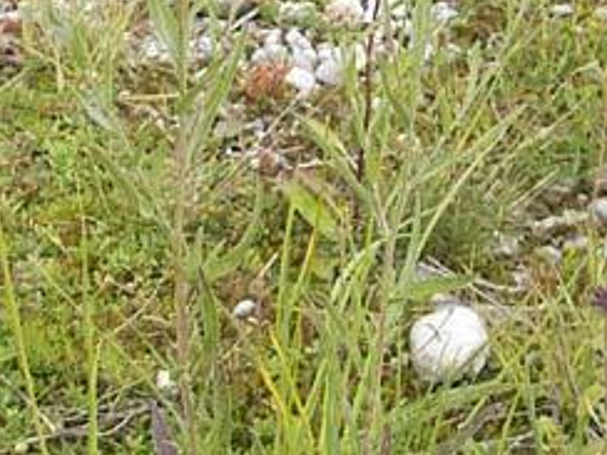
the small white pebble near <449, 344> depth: 86 centimetres
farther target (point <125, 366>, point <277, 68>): Point <277, 68>
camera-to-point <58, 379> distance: 85 centimetres
